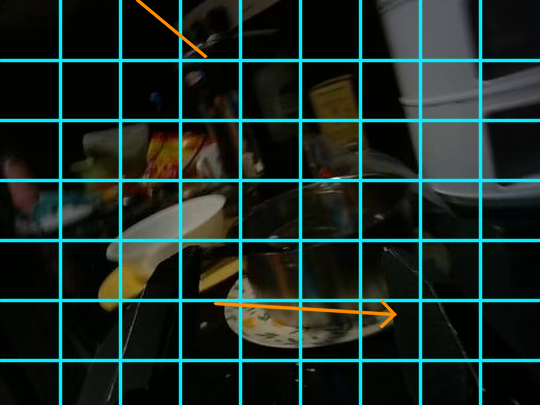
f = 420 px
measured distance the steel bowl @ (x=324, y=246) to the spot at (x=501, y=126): 22.1 centimetres.
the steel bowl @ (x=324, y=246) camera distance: 28.2 centimetres.
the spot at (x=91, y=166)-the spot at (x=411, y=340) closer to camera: The spot at (x=411, y=340).
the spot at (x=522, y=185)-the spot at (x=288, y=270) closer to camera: The spot at (x=288, y=270).
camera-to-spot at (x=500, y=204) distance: 39.8 centimetres.
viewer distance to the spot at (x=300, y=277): 29.6 centimetres.
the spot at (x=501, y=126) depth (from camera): 38.3 centimetres.
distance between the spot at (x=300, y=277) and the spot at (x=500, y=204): 22.4 centimetres.
